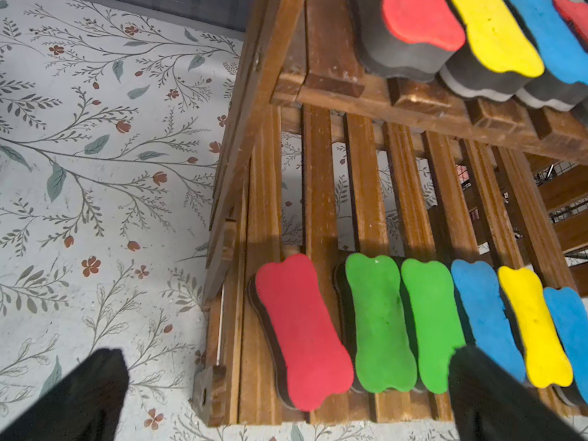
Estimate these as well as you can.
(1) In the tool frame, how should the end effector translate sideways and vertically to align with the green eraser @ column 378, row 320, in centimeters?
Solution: right by 5.5 / down by 7.3
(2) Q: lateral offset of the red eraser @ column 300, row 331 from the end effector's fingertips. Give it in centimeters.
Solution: right by 1.0
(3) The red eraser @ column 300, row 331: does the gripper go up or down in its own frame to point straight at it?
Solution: down
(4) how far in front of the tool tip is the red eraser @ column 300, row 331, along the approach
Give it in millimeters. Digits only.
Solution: 64
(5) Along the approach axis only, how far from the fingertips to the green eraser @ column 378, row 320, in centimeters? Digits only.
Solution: 7.7
